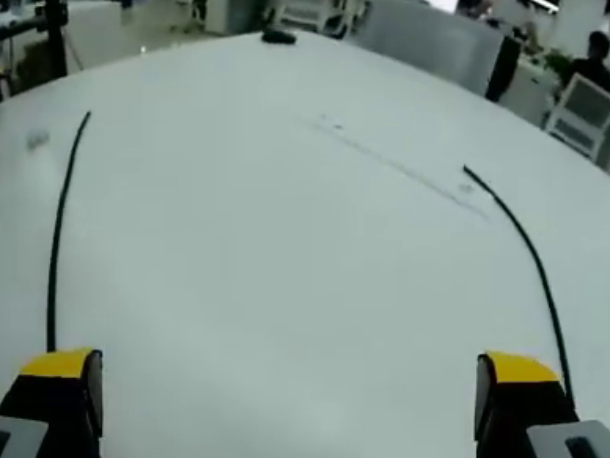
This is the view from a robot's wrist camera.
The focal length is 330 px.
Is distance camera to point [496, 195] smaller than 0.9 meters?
yes

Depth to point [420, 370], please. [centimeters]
21.8

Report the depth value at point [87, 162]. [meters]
0.316

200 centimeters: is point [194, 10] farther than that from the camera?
yes

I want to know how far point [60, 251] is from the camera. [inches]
8.9

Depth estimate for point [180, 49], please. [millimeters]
673

